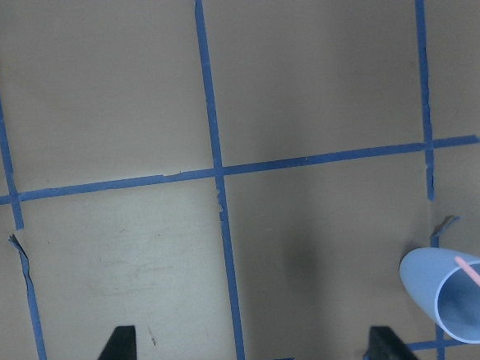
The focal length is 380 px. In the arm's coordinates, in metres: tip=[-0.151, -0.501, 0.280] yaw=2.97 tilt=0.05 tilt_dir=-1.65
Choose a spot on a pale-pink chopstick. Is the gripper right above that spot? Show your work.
Pale-pink chopstick: at (459, 260)
Spot straight below the gripper: (233, 232)
Error right in the picture: about 0.208 m
Error up in the picture: about -0.015 m
Picture right, in the arm's axes = (cos(yaw), sin(yaw)) = (cos(2.97), sin(2.97)) = (-0.985, 0.171)
Picture up, in the arm's axes = (-sin(yaw), cos(yaw)) = (-0.171, -0.985)
Move = error right * picture right + error up * picture up = 0.208 * (-0.985, 0.171) + (-0.015) * (-0.171, -0.985) = (-0.202, 0.050) m
Goal = tip + move = (-0.151, -0.501) + (-0.202, 0.050) = (-0.353, -0.451) m
Length of the move = sqrt((-0.202)^2 + 0.050^2) = 0.208 m
Lined up (within 0.02 m)? 0.208 >= 0.02, so no
